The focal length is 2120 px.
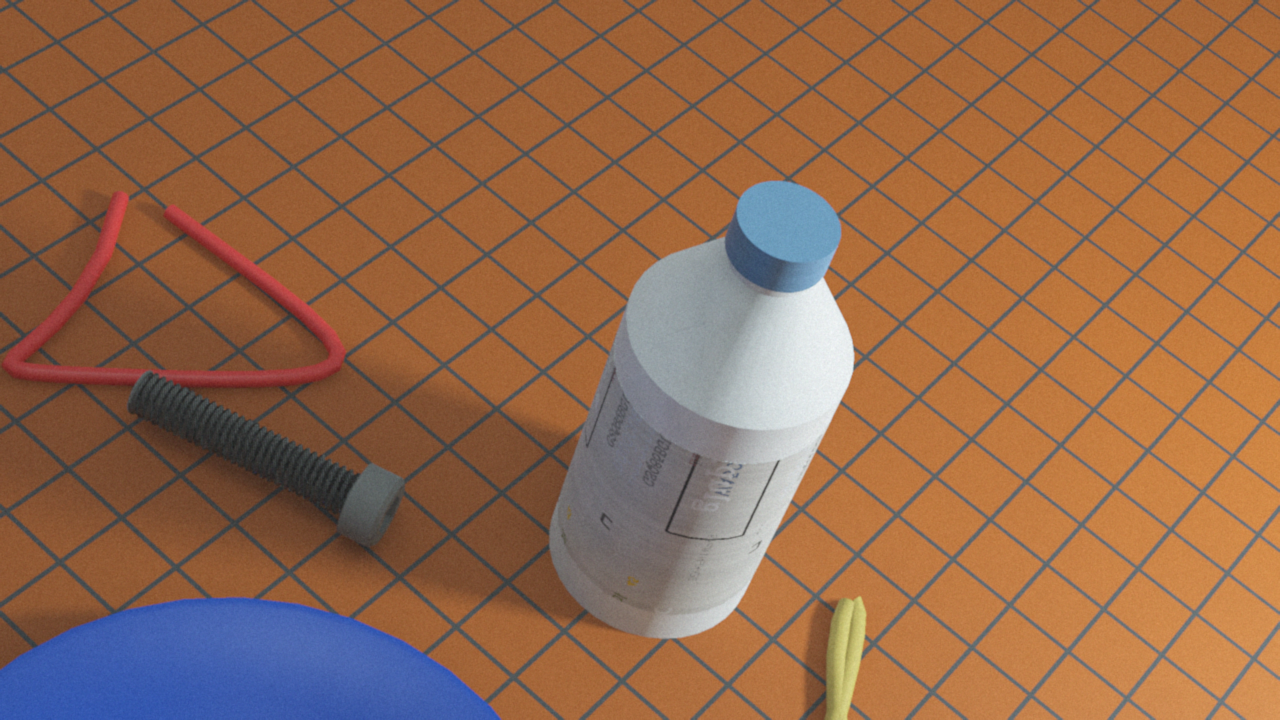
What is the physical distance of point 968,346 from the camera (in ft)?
2.635

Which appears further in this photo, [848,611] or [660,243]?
[660,243]

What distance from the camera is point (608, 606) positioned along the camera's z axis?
26.87 inches

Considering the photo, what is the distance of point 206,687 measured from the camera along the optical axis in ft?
2.066

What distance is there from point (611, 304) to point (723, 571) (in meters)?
0.145

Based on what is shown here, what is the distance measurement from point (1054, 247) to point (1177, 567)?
0.151 meters

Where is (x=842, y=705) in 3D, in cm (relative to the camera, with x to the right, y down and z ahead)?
(6.5, 11.1, 68.2)

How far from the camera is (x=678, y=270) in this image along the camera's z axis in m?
0.612

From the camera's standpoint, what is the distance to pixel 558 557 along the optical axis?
69.4 centimetres

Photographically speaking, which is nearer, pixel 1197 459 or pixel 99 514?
pixel 99 514

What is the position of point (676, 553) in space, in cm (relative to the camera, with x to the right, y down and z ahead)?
(1.1, 5.9, 65.2)

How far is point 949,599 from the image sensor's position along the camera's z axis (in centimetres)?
72.7

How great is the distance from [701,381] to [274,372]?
0.594 ft

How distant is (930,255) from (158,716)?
1.176 ft

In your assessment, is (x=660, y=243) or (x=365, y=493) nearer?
(x=365, y=493)

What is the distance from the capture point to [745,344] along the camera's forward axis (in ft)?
1.951

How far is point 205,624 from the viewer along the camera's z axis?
634 millimetres

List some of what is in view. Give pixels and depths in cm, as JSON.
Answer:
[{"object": "bolt", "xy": [273, 457], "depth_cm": 67.8}]
